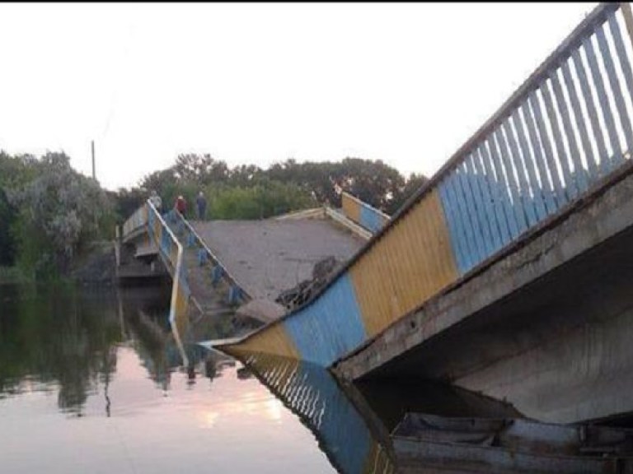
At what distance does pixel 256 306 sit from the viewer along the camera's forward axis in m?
19.5

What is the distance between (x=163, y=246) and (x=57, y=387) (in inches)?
613

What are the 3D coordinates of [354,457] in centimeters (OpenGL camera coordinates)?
(38, -223, -877)

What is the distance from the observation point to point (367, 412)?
10.5 metres

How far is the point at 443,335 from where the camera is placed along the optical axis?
915cm

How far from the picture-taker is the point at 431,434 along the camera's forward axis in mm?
8203

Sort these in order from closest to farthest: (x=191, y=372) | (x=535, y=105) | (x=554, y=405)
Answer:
(x=535, y=105) → (x=554, y=405) → (x=191, y=372)

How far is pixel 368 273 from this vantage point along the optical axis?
10.9 metres

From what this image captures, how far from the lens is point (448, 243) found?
8930 mm

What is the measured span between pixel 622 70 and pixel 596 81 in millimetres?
289

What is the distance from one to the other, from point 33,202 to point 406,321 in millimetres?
45280

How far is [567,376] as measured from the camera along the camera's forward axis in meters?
8.58

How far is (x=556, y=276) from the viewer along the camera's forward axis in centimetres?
729

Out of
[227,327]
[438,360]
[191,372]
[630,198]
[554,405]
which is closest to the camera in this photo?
[630,198]

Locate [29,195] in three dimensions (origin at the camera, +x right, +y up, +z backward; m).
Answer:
(-17.02, 2.47, -51.44)

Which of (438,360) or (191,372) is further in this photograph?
(191,372)

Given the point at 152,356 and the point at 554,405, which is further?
the point at 152,356

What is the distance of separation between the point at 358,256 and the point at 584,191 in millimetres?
4615

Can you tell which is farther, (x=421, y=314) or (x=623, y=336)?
(x=421, y=314)

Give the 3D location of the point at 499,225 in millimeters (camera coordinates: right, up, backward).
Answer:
(1697, 103, -8031)

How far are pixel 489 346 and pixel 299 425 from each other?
2397 mm

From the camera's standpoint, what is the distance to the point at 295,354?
14000mm

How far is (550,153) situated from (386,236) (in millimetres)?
3323
